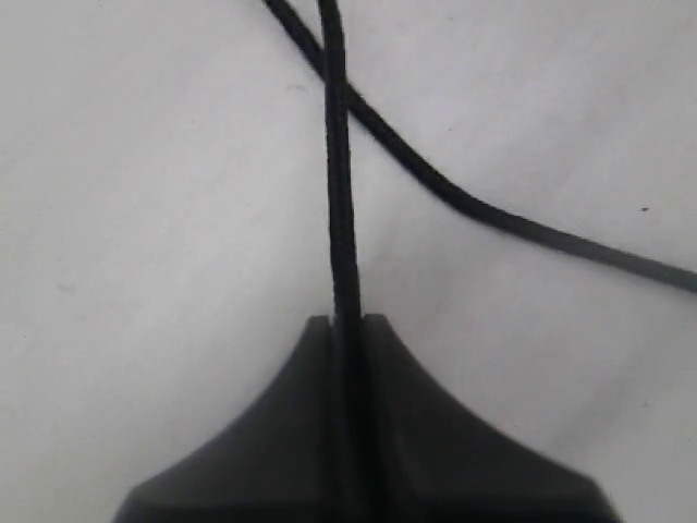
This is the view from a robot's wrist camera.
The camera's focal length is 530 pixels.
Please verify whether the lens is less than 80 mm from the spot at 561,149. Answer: No.
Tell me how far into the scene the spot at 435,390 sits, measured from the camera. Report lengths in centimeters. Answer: Estimated at 8.3 cm.
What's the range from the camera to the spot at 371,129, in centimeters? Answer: The spot at 371,129 sits about 18.6 cm away.
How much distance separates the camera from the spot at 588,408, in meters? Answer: 0.186 m from the camera.
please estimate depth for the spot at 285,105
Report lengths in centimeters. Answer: 19.0 cm, roughly.
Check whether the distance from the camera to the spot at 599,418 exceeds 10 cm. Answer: Yes.
